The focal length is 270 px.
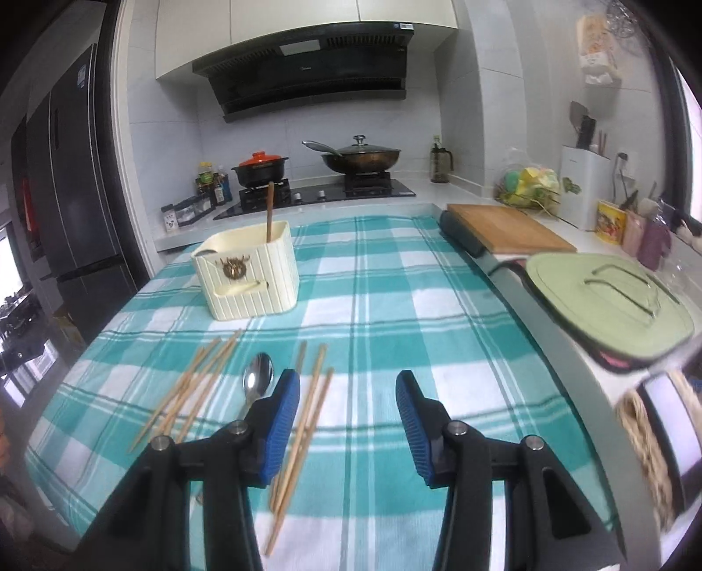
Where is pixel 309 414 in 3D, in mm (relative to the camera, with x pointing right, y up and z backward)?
(-39, -118, -270)

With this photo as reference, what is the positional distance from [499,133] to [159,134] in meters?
1.318

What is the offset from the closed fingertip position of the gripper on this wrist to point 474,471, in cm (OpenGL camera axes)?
(3.2, -0.7, 7.4)

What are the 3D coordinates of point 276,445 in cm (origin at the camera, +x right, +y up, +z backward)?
(-2.2, -4.5, -7.5)

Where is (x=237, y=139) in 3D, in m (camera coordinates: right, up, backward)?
(-0.561, 0.844, -1.122)

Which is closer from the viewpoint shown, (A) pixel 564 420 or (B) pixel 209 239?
(A) pixel 564 420

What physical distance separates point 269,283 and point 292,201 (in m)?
0.646

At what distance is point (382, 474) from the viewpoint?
0.205 m

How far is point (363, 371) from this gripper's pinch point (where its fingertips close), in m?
0.192

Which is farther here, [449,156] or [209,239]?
[449,156]

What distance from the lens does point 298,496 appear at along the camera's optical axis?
191 millimetres

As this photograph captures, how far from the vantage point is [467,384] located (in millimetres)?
277

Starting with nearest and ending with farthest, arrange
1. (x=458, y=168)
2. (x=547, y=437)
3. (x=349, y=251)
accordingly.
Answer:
1. (x=547, y=437)
2. (x=349, y=251)
3. (x=458, y=168)

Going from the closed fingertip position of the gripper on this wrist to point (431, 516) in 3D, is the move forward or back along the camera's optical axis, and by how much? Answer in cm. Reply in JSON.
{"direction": "forward", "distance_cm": 3.2}

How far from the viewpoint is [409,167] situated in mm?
1208

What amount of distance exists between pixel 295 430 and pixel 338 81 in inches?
49.57

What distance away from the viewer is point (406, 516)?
16.6 centimetres

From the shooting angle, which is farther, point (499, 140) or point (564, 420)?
point (499, 140)

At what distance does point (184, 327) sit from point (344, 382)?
321 millimetres

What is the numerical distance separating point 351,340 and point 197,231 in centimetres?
75.6

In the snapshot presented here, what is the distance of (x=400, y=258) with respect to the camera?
56.5 cm

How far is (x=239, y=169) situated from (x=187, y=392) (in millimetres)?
937

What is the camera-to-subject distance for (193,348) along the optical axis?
14.79 inches

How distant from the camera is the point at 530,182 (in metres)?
0.587

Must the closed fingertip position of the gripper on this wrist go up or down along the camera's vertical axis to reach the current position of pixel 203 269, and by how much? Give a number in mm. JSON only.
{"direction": "up", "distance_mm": 91}

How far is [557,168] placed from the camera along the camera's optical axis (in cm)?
57.0

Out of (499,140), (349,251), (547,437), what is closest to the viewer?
(547,437)
